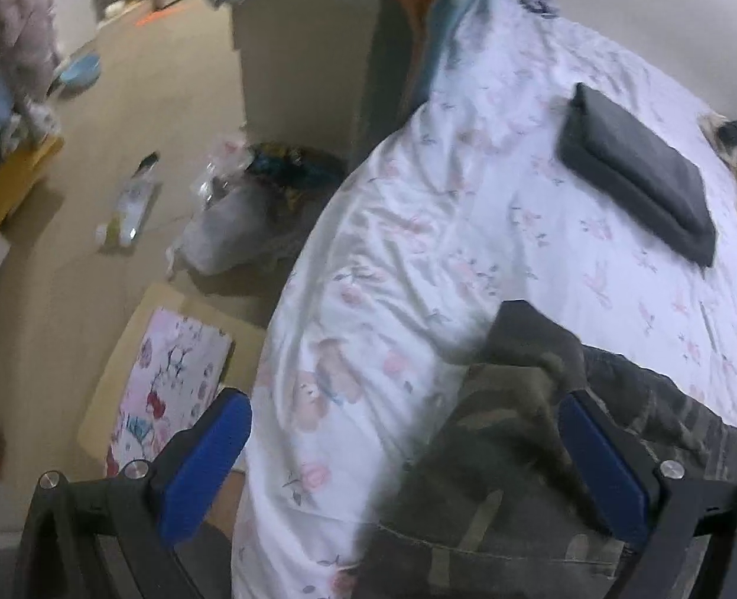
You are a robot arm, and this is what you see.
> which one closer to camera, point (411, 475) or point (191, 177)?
Point (411, 475).
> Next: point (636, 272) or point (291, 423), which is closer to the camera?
Point (291, 423).
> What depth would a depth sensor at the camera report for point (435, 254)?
32.3 cm.
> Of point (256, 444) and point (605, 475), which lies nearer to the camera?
Point (605, 475).
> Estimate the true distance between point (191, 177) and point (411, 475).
98.4 cm.
